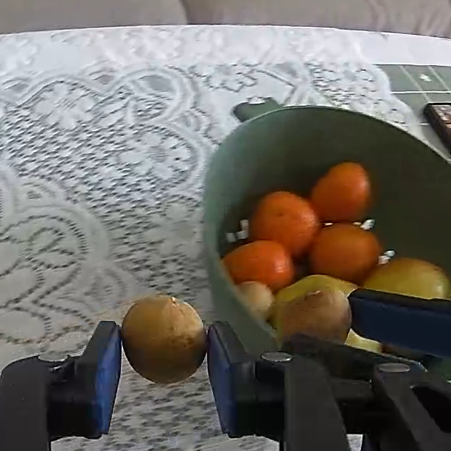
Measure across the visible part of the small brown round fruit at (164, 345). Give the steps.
Physical span ~ 2.6 cm
Edge pixels: (158, 295), (170, 383)
Span in the image = sqrt((170 - 158)**2 + (383 - 295)**2) = 89 px
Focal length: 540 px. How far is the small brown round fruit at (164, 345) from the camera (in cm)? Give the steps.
Distance from the camera = focal length * physical span / span in the image = 540 * 2.6 / 89 = 15.8 cm
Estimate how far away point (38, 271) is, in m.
0.33
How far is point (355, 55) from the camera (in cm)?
55.1
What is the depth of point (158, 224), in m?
0.36
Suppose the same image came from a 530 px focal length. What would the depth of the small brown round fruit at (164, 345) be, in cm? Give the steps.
Distance from the camera = focal length * physical span / span in the image = 530 * 2.6 / 89 = 15.5 cm
